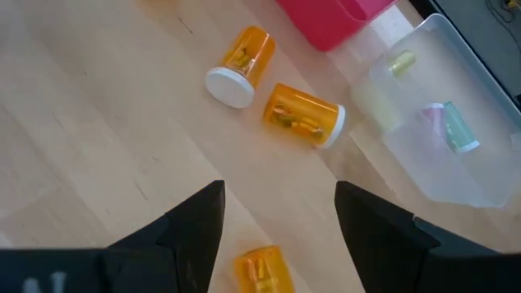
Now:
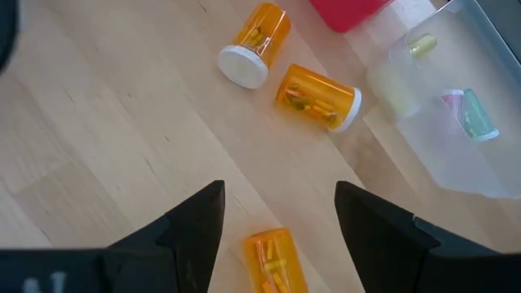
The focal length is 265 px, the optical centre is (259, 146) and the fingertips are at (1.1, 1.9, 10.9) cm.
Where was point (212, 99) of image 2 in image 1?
[201, 119]
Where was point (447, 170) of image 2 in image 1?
[435, 182]
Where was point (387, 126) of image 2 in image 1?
[373, 141]
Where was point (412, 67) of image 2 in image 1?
[393, 83]
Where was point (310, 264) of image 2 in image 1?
[303, 282]
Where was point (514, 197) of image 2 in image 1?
[497, 205]
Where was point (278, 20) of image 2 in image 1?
[262, 43]
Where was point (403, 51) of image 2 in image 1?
[384, 68]
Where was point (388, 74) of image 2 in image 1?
[371, 90]
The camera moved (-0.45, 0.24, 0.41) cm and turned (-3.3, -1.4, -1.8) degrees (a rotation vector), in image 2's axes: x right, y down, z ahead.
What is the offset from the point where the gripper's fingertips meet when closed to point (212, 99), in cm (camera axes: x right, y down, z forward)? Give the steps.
Same point in image 1: (201, 119)
Lens distortion: small
Corrected for the turn = (201, 119) rotated by (3.3, 1.4, 1.8) degrees = (208, 102)
Disparity in x = 208 - 212 = -4 px, too small to triangulate
Depth by eye ≈ 24.7 cm
Right of the camera = (x - centre x) · depth / focal length = (212 - 259) · 24.7 / 265 = -4.4 cm
Down from the camera = (y - centre y) · depth / focal length = (99 - 146) · 24.7 / 265 = -4.4 cm
Offset = (right, down, depth) - fingertips = (-4.4, -4.4, 24.7) - (1.1, 1.9, 10.9) = (-5.5, -6.3, 13.8) cm
Between the fingers? no
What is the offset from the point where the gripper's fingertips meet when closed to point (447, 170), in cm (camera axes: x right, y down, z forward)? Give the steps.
Same point in image 1: (435, 182)
Lens distortion: small
Corrected for the turn = (435, 182) rotated by (3.3, 1.4, 1.8) degrees = (442, 173)
Disparity in x = 442 - 447 = -5 px, too small to triangulate
Depth by eye ≈ 28.6 cm
Right of the camera ≈ 20.6 cm
Down from the camera ≈ 2.6 cm
Offset = (right, down, depth) - fingertips = (20.6, 2.6, 28.6) - (1.1, 1.9, 10.9) = (19.5, 0.7, 17.7) cm
Between the fingers? no
